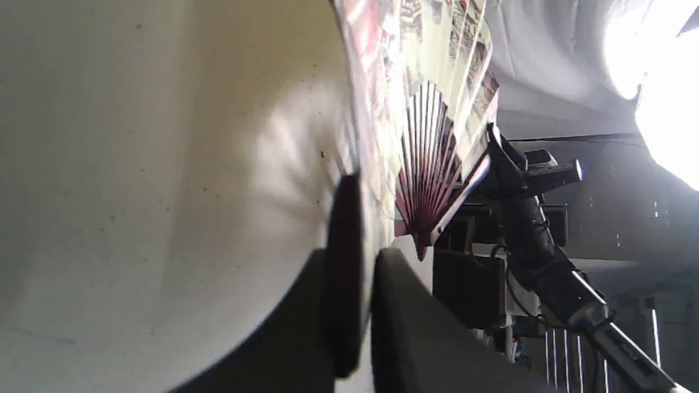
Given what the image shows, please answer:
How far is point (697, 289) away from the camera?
3037mm

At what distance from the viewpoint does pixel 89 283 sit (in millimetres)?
112

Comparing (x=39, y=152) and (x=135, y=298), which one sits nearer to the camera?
(x=39, y=152)

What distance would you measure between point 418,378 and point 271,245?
139mm

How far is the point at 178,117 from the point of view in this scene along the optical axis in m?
0.140

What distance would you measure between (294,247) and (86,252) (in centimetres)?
11.6

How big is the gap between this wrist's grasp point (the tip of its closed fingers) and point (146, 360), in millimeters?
58

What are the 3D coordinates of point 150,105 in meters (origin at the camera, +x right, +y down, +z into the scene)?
(-0.050, -0.016, 0.129)

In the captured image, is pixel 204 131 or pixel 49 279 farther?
pixel 204 131

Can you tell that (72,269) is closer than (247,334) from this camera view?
Yes

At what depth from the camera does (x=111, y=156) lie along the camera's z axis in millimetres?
117

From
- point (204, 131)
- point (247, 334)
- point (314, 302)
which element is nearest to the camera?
point (314, 302)

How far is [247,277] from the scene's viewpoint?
0.589 ft

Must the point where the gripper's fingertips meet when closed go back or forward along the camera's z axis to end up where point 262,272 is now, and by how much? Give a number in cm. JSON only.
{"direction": "forward", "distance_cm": 6.9}

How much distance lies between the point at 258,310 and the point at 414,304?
4.48 inches

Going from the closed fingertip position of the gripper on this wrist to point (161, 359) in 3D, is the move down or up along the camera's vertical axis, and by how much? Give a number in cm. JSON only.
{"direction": "down", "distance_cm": 2.3}

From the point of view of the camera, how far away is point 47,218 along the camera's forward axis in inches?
3.98

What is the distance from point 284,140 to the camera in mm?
209

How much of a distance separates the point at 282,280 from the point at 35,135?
0.421ft

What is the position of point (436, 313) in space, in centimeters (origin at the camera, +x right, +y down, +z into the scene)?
(1.6, 2.5, 8.6)

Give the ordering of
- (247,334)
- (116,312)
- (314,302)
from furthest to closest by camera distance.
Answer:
1. (247,334)
2. (116,312)
3. (314,302)

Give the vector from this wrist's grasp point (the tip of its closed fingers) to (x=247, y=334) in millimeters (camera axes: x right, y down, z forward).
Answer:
(-37, 31, 59)

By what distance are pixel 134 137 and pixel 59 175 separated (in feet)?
0.076

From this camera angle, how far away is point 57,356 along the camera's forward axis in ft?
0.343

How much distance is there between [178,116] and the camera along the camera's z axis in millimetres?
140

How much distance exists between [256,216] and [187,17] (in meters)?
0.076

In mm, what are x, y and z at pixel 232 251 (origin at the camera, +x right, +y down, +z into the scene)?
(-38, 29, 169)
